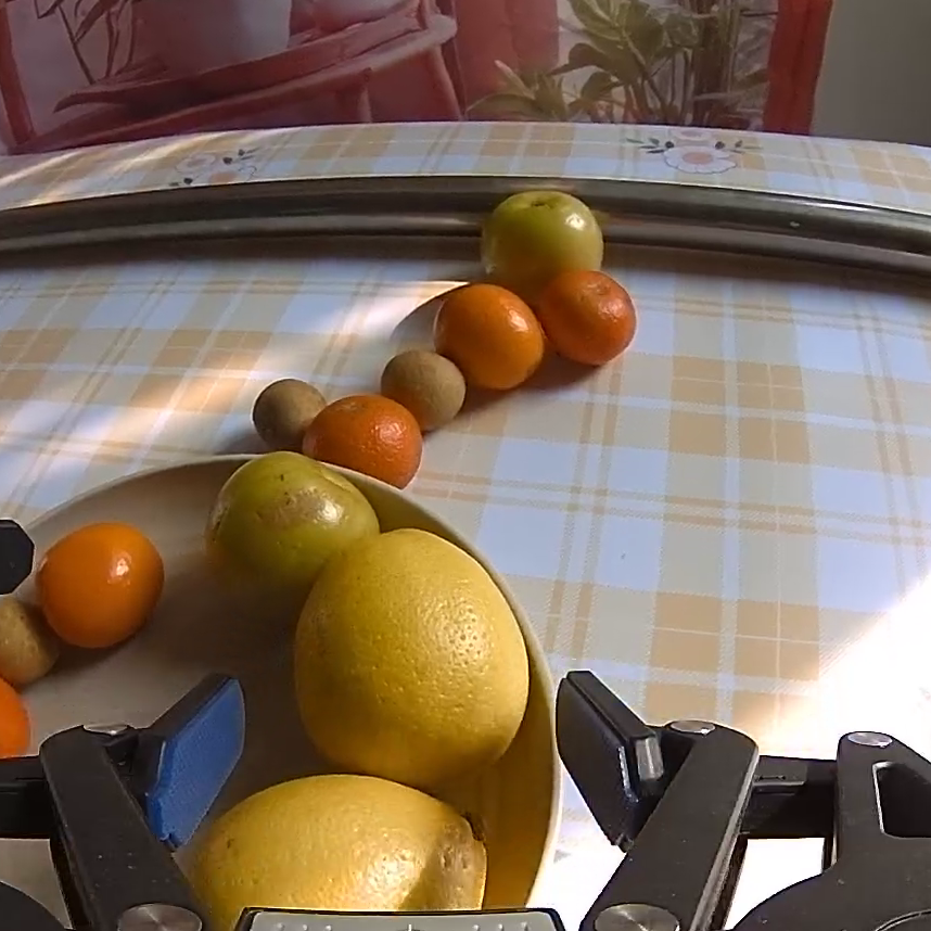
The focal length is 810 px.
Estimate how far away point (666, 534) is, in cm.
23.8
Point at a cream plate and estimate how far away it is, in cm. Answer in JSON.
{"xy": [113, 500], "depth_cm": 25.0}
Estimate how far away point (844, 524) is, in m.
0.227
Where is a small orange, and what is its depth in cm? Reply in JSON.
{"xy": [99, 584], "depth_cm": 22.1}
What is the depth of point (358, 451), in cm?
24.8
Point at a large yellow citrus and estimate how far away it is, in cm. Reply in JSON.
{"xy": [411, 652], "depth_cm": 16.7}
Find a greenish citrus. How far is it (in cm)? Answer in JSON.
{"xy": [287, 522], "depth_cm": 20.4}
